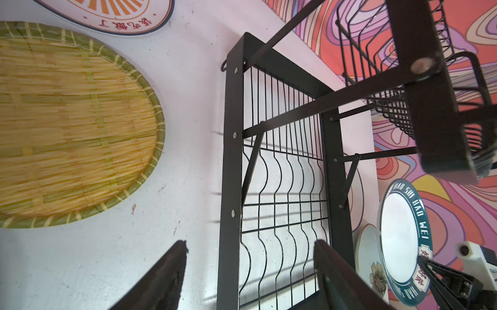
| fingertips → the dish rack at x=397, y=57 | 13.9 cm |
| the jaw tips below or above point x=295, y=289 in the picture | above |
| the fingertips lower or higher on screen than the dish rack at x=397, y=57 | lower |
